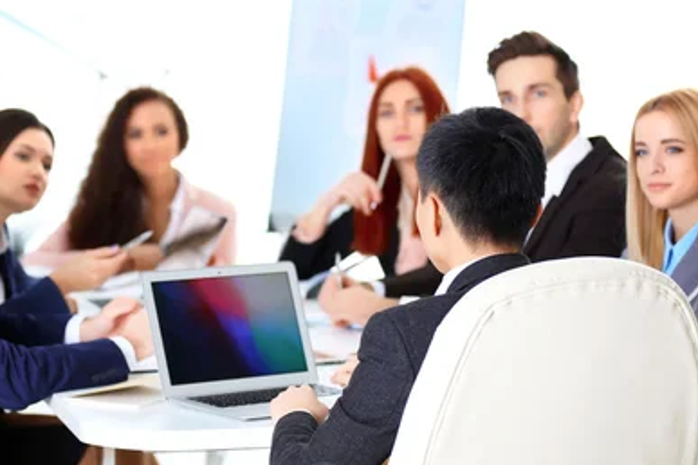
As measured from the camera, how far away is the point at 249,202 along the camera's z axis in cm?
718

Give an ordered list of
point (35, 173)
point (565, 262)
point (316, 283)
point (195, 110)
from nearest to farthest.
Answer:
point (565, 262), point (35, 173), point (316, 283), point (195, 110)

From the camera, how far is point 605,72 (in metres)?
7.18

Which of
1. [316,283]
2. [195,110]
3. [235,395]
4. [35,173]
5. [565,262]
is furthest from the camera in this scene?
[195,110]

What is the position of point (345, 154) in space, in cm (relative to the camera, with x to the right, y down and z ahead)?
(-1, -30, 527)

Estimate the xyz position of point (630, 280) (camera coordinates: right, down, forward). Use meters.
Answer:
(0.32, 0.05, 1.59)

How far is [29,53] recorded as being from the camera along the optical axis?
715 cm

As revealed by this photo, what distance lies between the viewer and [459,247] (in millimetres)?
1827

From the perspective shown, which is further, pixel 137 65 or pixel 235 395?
pixel 137 65

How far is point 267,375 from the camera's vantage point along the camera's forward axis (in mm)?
2570

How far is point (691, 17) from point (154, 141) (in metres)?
3.41

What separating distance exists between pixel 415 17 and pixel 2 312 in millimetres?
2652

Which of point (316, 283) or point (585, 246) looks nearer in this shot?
point (585, 246)

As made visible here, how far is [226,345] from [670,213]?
38.0 inches

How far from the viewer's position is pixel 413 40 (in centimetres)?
528

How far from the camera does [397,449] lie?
1.59 meters

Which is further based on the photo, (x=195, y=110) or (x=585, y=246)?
(x=195, y=110)

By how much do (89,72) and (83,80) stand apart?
53mm

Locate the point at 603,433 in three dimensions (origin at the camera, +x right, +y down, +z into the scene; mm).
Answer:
(289, 229, 1603)

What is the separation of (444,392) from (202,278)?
110 cm

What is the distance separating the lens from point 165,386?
2.47 meters

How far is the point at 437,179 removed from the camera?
1804mm

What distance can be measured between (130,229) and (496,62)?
5.98 feet
